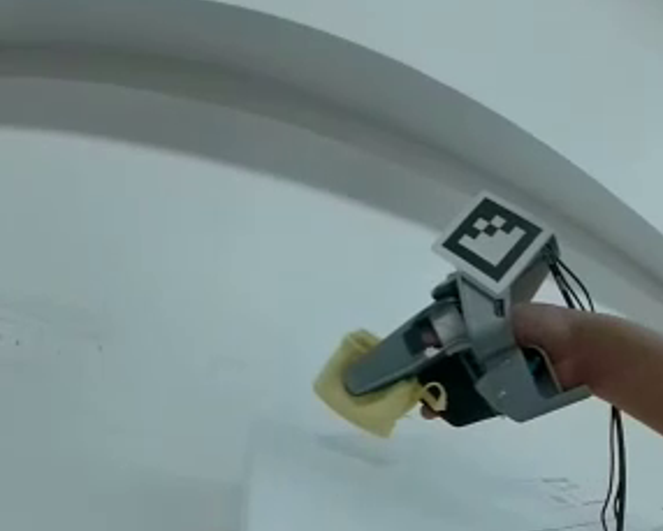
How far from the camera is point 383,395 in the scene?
25.5 cm

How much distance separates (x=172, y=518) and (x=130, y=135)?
619 mm

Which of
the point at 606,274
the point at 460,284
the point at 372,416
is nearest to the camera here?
the point at 460,284

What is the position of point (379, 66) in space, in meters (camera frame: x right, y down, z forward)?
(0.060, -0.296, 0.514)

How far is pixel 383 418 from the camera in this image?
257mm

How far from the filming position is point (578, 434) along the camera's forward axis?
2.155 feet

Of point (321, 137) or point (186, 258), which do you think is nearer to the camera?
point (186, 258)

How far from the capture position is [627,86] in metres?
0.632

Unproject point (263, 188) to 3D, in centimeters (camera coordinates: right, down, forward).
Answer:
(-10.9, -12.4, 58.8)

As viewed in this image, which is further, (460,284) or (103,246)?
(103,246)

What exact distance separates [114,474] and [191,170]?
0.492 metres

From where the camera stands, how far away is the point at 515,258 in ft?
0.707

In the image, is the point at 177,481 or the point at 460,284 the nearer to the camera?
the point at 460,284

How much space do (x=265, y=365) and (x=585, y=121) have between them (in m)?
0.721

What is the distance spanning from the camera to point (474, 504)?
0.720 feet

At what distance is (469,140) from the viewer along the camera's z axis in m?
0.611

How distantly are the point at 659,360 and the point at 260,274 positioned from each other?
517 mm

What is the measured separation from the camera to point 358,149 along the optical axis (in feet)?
2.081

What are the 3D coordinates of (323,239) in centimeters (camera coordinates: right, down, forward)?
(-1.4, -4.2, 59.5)

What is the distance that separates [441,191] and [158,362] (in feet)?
1.861

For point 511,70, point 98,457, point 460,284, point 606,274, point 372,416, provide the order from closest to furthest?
point 460,284 → point 372,416 → point 98,457 → point 511,70 → point 606,274

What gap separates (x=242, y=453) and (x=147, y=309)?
27.0cm

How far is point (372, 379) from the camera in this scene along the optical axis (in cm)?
25.6
